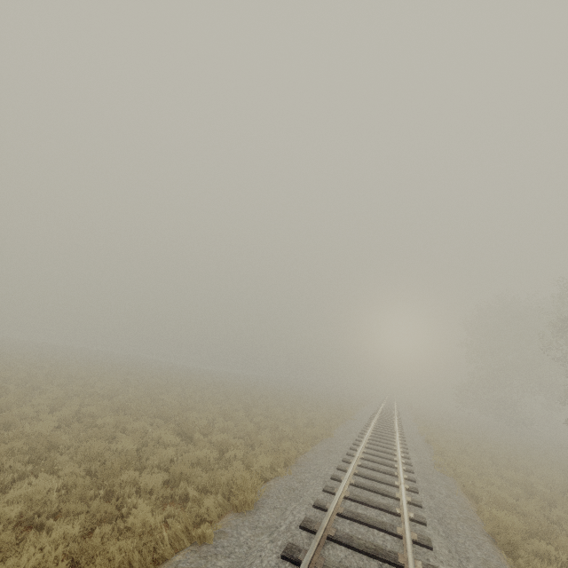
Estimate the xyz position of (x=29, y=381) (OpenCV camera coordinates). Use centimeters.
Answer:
(-1445, 552, 1614)

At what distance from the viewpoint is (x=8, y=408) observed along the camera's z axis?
35.3 feet

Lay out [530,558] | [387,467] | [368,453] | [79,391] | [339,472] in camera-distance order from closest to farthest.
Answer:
[530,558] → [339,472] → [387,467] → [368,453] → [79,391]

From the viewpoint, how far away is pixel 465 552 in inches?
241

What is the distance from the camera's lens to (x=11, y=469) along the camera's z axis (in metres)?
6.66

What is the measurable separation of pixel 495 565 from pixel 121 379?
80.1 feet

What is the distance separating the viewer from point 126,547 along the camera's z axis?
4.54 m

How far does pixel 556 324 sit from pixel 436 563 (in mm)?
22170

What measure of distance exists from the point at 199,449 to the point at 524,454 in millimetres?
24903

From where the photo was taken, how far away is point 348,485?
8078 mm

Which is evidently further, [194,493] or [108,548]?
[194,493]

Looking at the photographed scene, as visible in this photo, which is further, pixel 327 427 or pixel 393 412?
pixel 393 412

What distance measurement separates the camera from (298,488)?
7.86m

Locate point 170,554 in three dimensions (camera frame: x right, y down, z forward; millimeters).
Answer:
(-1942, 4639, 4875)

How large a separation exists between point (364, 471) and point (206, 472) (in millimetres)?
5299

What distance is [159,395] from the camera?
62.8 ft

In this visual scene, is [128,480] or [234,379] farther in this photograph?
[234,379]

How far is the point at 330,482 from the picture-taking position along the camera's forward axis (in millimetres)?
8289

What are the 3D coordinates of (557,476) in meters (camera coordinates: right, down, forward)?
(14.67, 10.30, 15.22)

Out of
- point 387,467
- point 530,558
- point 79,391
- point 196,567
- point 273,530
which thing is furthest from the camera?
point 79,391

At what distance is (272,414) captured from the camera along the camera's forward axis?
17.8 metres
